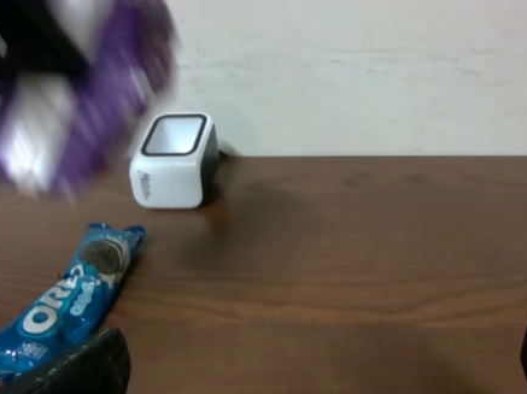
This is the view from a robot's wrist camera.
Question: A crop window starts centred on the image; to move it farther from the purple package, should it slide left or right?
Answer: right

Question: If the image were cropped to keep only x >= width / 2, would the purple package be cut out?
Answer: yes

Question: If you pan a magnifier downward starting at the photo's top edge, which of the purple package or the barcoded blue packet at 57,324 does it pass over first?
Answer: the purple package

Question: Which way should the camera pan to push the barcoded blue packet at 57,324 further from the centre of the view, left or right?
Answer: right

